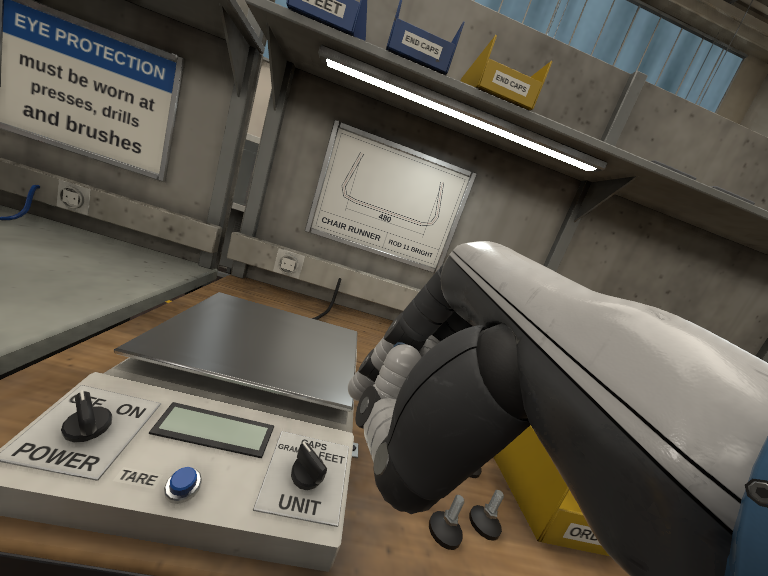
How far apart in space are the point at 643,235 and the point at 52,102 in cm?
182.4

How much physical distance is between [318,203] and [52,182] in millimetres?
709

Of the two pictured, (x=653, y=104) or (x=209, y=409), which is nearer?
(x=209, y=409)

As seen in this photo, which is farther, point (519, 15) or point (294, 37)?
point (519, 15)

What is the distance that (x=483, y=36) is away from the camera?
33.35 inches

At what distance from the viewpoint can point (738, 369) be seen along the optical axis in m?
0.06

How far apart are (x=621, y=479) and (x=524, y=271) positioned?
68mm

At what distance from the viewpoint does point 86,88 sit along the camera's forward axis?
815mm

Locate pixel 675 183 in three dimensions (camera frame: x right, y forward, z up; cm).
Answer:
(73.1, 75.3, 26.2)

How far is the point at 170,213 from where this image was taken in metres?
0.86

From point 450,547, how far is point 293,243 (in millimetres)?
836

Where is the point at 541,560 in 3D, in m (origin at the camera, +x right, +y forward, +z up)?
(0.187, 0.357, -0.324)

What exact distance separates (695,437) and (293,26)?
85.1 cm

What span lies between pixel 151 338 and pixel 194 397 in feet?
0.33

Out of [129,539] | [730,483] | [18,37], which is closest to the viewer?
[730,483]

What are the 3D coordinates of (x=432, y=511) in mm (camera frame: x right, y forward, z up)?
(60, 372, -277)

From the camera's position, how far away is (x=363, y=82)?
0.79m

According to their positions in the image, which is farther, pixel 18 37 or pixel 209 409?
pixel 18 37

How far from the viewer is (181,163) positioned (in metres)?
0.88

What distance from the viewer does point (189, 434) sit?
0.999 ft

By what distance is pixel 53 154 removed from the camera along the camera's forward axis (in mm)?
852

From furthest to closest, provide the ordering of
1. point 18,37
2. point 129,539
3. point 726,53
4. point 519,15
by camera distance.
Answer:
point 726,53, point 519,15, point 18,37, point 129,539

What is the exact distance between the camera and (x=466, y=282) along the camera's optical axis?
135mm
